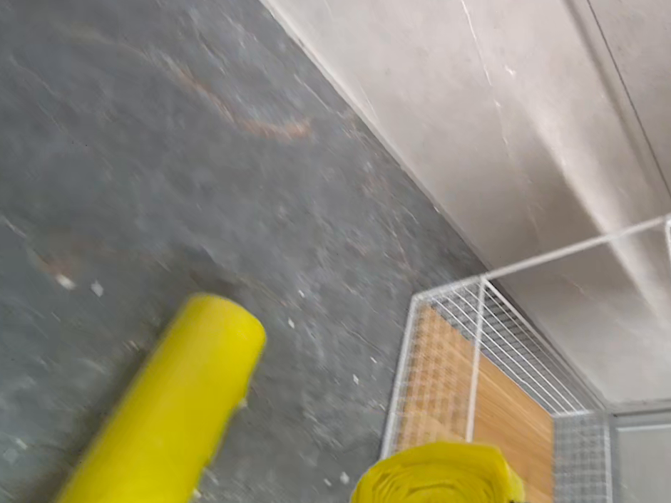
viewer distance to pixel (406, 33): 0.441 m
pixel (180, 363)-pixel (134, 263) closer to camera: Pixel (180, 363)
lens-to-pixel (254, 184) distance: 0.375 m
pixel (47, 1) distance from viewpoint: 0.313 m
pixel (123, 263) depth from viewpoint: 0.299 m
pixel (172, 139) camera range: 0.341 m
